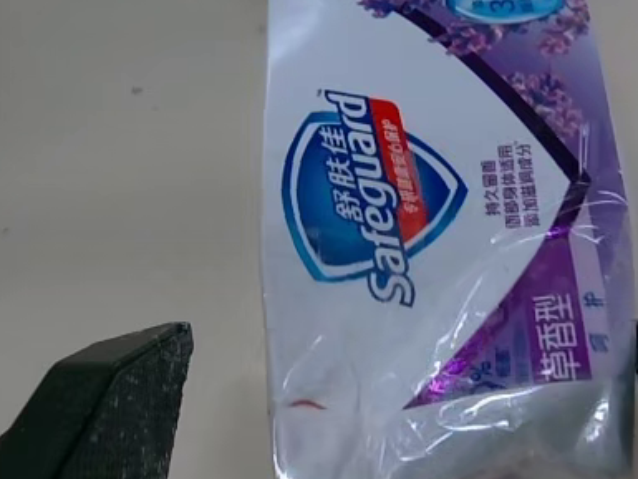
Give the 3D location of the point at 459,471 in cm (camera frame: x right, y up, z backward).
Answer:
(2.0, -3.3, -8.8)

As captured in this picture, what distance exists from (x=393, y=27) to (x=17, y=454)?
91mm

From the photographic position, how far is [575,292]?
9.4 cm

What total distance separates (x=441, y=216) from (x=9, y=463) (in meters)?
0.069

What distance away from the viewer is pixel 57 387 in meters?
0.071

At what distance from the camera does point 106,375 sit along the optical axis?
0.073m

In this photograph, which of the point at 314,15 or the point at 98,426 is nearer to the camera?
the point at 98,426

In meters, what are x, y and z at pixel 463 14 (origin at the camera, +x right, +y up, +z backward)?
(0.026, 0.040, -0.118)

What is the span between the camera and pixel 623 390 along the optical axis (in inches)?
3.55

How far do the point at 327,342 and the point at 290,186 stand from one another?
0.026 m

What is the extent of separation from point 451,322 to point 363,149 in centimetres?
3.2

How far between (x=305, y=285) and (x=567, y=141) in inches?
1.91

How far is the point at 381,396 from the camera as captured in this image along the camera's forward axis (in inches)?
3.63

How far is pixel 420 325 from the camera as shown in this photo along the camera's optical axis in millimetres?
96

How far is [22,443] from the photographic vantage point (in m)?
0.063

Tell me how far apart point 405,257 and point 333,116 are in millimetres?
27

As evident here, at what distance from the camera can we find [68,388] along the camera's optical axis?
0.071 meters

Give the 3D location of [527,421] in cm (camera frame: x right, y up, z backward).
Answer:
(3.0, -2.6, -8.8)

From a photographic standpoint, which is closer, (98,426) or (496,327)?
(98,426)

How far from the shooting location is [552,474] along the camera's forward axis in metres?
0.091
